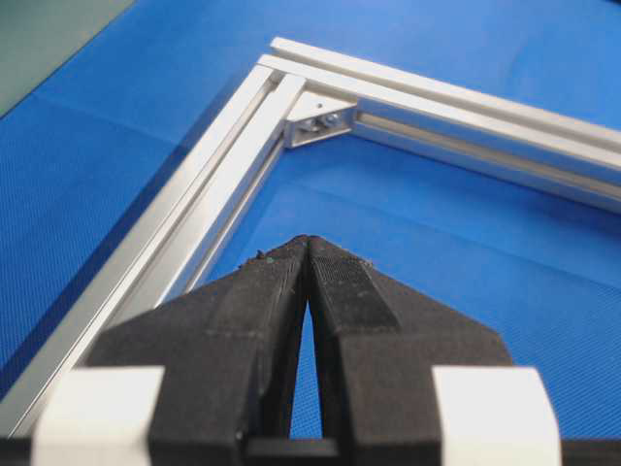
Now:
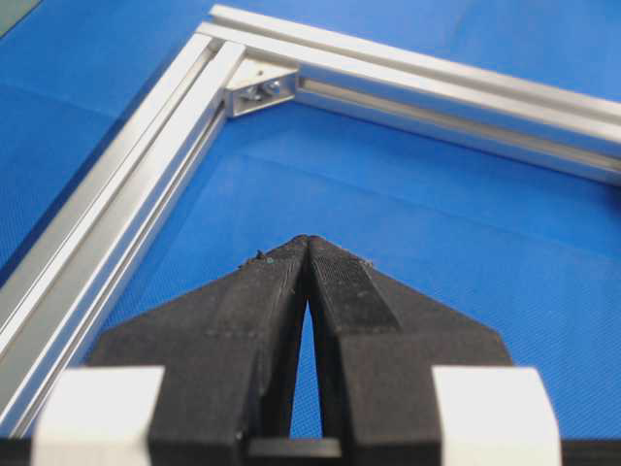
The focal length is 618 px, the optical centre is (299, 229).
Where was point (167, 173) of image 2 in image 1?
[228, 203]
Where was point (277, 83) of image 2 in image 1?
[335, 116]
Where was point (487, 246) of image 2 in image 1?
[541, 287]
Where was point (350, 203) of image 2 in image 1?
[404, 238]
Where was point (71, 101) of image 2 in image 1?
[134, 126]
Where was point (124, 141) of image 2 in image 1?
[188, 170]
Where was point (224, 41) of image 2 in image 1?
[285, 73]
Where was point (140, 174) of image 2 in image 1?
[202, 203]
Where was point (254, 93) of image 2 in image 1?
[313, 125]
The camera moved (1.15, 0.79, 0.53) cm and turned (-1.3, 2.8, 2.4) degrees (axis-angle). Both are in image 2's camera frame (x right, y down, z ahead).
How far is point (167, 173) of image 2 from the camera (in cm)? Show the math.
In image 1: (228, 203)
Lens distortion: small
Corrected for the turn = (228, 203) rotated by (1.3, -2.8, -2.4) degrees = (196, 192)
Disparity in x = 196 - 167 = 29 px
Pixels from centre = 196 - 299 = -103 px
Depth = (focal length × move right - pixels from centre × move ahead) / disparity = (618 × 1.15 - (-103) × 0.53) / 29 = (710.7 - (-54.59)) / 29 = 765.29 / 29 = 26.4 cm
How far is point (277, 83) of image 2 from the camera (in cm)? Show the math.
In image 1: (335, 116)
Lens distortion: small
Corrected for the turn = (335, 116) rotated by (1.3, -2.8, -2.4) degrees = (300, 101)
Disparity in x = 300 - 277 = 23 px
Pixels from centre = 300 - 299 = 1 px
Depth = (focal length × move right - pixels from centre × move ahead) / disparity = (618 × 1.15 - 1 × 0.53) / 23 = (710.7 - 0.53) / 23 = 710.17 / 23 = 30.9 cm
